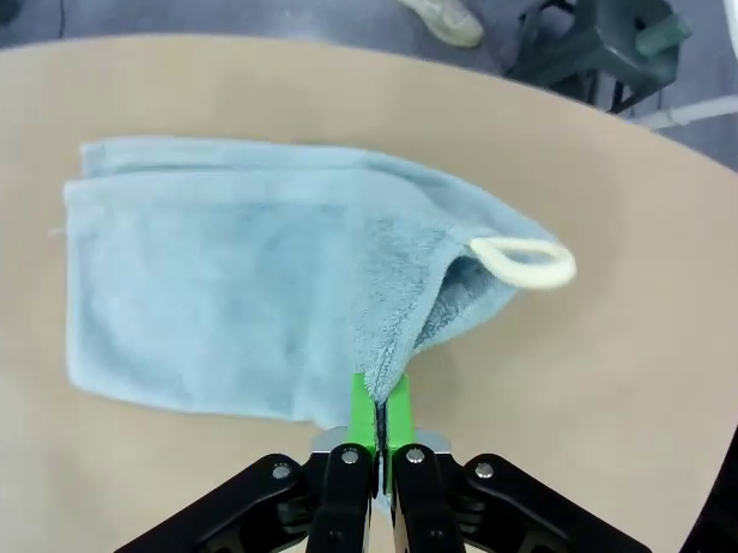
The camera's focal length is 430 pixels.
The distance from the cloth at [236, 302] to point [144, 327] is 7.1 cm.
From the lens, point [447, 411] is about 30.3 cm away.
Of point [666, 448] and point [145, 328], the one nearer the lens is point [145, 328].
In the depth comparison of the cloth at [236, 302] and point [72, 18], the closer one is the cloth at [236, 302].
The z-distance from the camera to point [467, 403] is 30.4 cm.
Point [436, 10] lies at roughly 103.2 cm from the camera.
